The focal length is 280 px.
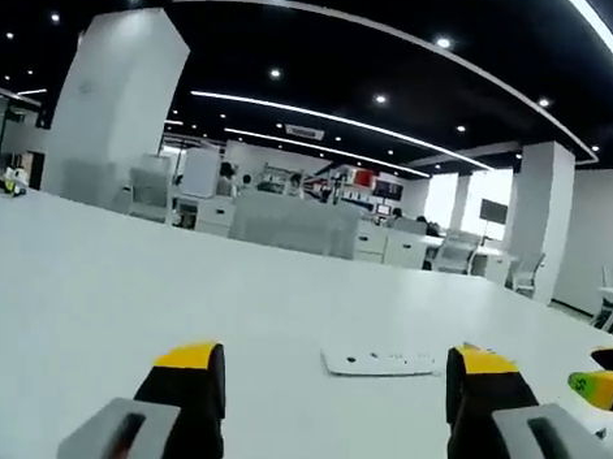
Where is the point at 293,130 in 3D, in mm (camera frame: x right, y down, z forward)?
(-264, -1840, 4906)

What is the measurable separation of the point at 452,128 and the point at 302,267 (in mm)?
4941

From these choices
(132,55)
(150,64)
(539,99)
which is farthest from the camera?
(539,99)

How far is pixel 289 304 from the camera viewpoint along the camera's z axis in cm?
44.5

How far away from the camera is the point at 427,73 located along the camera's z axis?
9.847ft

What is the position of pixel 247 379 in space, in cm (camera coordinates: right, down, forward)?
(-6.0, 14.5, 23.5)

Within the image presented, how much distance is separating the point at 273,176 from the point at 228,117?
1.482 m

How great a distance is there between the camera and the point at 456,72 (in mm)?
2744

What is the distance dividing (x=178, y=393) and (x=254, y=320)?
0.306 m

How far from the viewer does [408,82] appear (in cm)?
338.3

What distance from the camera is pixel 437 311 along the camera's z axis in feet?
1.687

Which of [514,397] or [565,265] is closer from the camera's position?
[514,397]

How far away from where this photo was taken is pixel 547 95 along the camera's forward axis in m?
2.205

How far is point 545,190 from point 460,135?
86.31 inches

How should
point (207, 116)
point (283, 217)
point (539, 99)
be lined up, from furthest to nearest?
point (207, 116), point (539, 99), point (283, 217)

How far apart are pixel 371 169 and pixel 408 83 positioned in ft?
6.478

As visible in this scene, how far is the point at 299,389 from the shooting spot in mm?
234

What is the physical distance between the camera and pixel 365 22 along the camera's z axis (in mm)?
2006

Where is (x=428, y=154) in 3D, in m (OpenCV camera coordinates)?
(2.469, -1.527, 5.032)

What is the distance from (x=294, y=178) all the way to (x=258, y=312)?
184.32 inches

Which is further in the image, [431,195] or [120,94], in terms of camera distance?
[431,195]

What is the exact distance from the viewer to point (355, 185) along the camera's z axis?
4941mm

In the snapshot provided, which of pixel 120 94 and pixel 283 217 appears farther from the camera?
pixel 120 94
